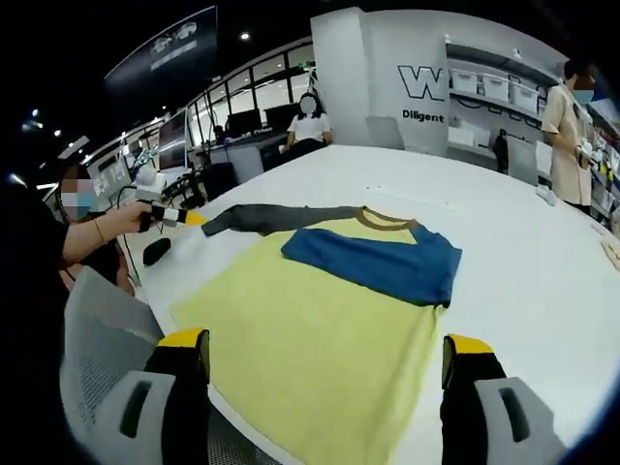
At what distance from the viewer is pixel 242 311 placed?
0.27m

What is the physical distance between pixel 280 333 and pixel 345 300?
97 mm

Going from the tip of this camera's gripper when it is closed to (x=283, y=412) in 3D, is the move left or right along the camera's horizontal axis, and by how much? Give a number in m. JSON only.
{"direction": "left", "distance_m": 0.050}

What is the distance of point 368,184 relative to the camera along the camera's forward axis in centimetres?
58.6

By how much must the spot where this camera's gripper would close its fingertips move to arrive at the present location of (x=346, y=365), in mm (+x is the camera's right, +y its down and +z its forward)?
(16, 79, 67)

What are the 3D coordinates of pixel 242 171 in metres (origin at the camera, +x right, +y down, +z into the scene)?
(-0.950, -0.861, 2.240)

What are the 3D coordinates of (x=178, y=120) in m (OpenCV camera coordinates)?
(-0.520, -0.447, 0.509)

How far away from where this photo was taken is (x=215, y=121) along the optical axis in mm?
4150

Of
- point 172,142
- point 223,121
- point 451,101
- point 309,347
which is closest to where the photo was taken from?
point 309,347

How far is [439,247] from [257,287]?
315 millimetres

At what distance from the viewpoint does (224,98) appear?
12.151 feet

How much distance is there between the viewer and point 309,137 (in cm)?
206.0

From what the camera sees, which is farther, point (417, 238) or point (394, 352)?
point (417, 238)

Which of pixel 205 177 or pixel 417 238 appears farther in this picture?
pixel 205 177

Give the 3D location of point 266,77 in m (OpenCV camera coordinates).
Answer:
(-1.113, -3.397, 3.048)

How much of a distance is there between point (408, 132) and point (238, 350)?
2.74 m

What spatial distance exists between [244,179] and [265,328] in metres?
2.41

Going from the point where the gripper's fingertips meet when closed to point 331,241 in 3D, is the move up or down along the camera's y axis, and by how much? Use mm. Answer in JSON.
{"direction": "up", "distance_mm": 58}

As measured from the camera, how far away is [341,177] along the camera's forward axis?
2.132 feet

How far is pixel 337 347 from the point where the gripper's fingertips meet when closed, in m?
0.11

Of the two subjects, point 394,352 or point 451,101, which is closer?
point 394,352

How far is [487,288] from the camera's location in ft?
0.78

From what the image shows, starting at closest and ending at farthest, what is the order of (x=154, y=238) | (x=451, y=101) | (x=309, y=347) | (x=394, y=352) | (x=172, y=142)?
(x=394, y=352), (x=309, y=347), (x=154, y=238), (x=172, y=142), (x=451, y=101)

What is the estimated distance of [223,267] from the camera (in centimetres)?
35.0

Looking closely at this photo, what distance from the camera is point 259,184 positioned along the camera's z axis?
700mm

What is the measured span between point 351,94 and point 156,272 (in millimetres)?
2589

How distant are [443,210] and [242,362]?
50.4 cm
